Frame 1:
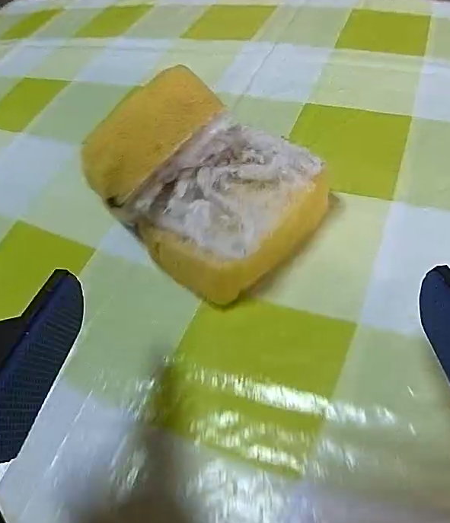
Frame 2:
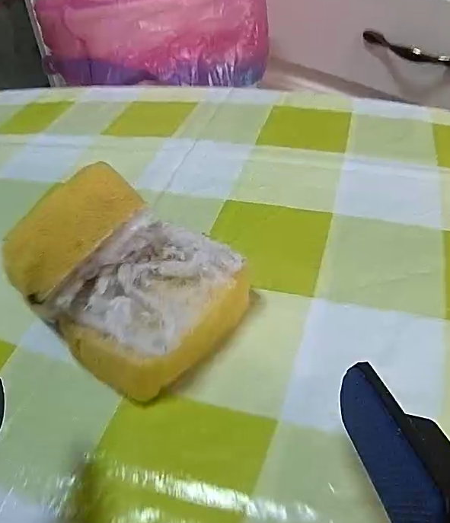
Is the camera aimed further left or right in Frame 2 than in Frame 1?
right

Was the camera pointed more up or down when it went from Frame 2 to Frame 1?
down

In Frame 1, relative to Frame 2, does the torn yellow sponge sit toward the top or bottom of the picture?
top

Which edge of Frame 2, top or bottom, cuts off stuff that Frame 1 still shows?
bottom

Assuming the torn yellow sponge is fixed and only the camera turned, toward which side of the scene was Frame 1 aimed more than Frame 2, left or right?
left

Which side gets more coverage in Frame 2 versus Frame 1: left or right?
right

